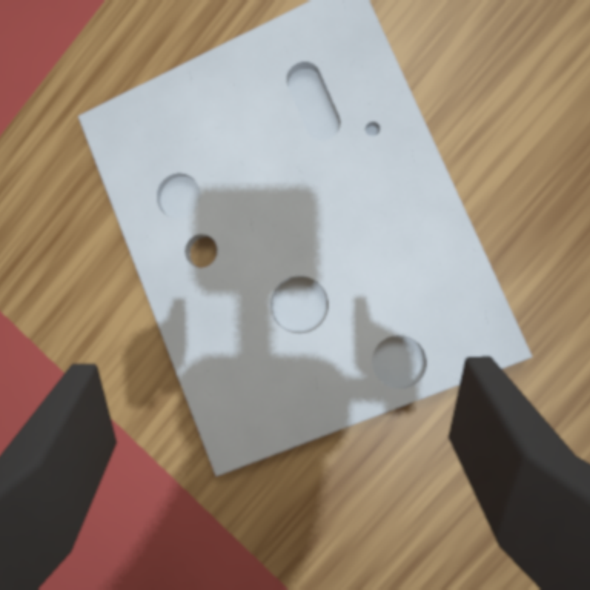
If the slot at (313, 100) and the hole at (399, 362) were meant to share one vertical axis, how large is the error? 5 inches
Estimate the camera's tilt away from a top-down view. 5°
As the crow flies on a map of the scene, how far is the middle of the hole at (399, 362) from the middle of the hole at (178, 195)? 5 inches
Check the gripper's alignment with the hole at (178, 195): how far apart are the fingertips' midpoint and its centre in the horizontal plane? 4 inches
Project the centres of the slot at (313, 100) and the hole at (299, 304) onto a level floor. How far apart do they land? 4 inches
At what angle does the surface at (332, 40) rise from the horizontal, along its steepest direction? 0°
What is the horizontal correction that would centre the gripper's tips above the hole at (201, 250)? 3 inches
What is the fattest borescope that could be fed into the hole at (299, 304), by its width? 1 inch
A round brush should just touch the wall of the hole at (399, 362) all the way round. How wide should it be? 1 inch
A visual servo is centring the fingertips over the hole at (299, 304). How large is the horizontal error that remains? 1 inch
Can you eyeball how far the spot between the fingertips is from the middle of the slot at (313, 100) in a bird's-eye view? 5 inches
